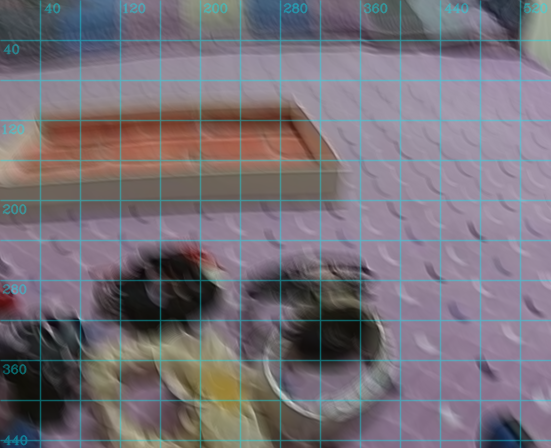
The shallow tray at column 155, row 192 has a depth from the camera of 16.8 inches.
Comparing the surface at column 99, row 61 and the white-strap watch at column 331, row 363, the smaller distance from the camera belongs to the white-strap watch at column 331, row 363.
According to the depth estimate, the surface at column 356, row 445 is 8.7 inches from the camera.
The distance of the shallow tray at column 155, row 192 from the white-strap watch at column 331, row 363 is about 8.9 inches.
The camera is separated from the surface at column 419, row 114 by 28.6 inches.
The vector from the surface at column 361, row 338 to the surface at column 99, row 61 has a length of 43.4 inches.
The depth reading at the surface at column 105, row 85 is 35.1 inches.
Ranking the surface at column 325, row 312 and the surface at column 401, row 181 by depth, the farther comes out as the surface at column 401, row 181.
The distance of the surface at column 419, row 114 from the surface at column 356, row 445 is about 23.3 inches.
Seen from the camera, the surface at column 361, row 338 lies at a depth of 10.7 inches.
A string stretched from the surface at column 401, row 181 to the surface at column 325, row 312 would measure 10.8 inches.
